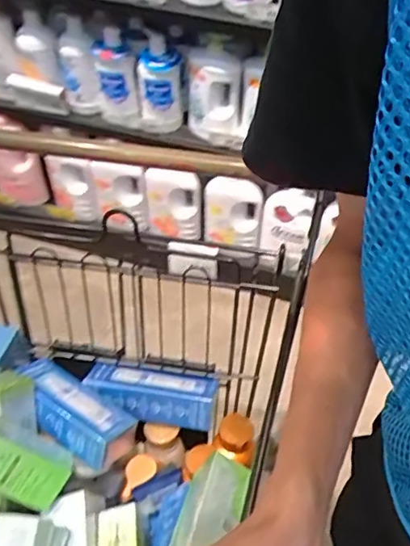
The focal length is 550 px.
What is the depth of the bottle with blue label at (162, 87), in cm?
135.7
